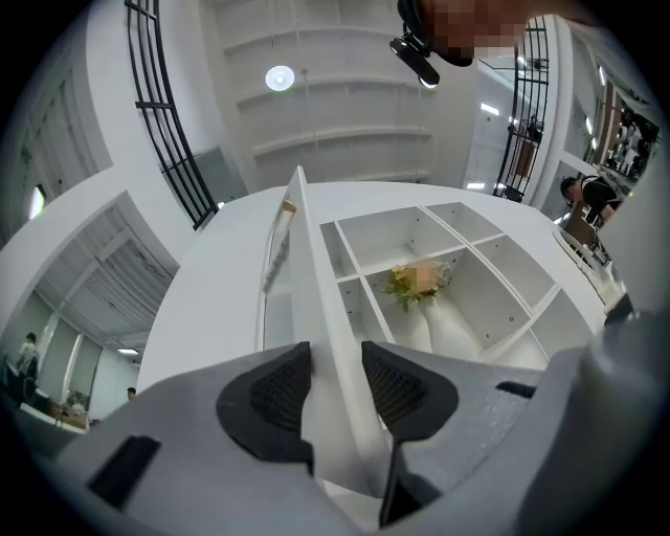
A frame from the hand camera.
does the camera sit more than 70 centimetres from the point at (224,225)
1: No
2: Yes
2
Find the distance between the point at (265,182) and the point at (251,147).
1: 65 centimetres
2: 166 centimetres
3: 104 centimetres
3
From the camera's viewpoint, is the point at (422,289) closer in than the point at (251,147)?
1: Yes
2: No
1
Tell me the distance from the viewpoint to the point at (265,193).
1: 195 centimetres
2: 286 centimetres
3: 133 centimetres
1
Tell me how far into the scene the point at (265,182) sits, measured from the camera.
1: 225 centimetres
2: 73 centimetres
3: 128 centimetres
4: 397 centimetres
4
The point at (321,148) is how far from the camera?
1: 366 centimetres
2: 65 centimetres
3: 116 centimetres
4: 206 centimetres
1
Estimate the true distance between the point at (321,148) and the point at (265,193).
1: 169 centimetres
2: 284 centimetres
2
What's the depth of the point at (454,138) in this frame?
1: 195 centimetres
2: 311 centimetres
3: 122 centimetres
2
